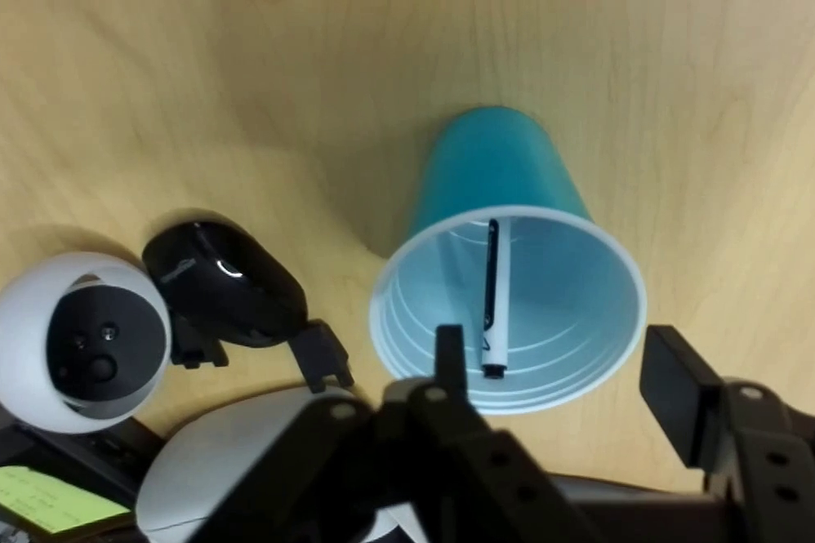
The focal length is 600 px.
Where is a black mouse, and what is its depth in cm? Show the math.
Pixel: (229, 288)
Endpoints: (166, 230), (284, 341)
Apparent span = sqrt((284 - 166)**2 + (341 - 230)**2) = 162 px
Actual span ~ 8.7 cm
Depth = focal length * actual span / apparent span = 600 * 8.7 / 162 = 32.2 cm
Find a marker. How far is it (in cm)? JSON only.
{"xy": [498, 247], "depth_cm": 26.7}
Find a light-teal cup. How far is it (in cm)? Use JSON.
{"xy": [494, 174], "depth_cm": 21.1}
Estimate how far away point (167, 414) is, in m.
0.419
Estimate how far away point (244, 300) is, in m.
0.317
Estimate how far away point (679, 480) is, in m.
0.467
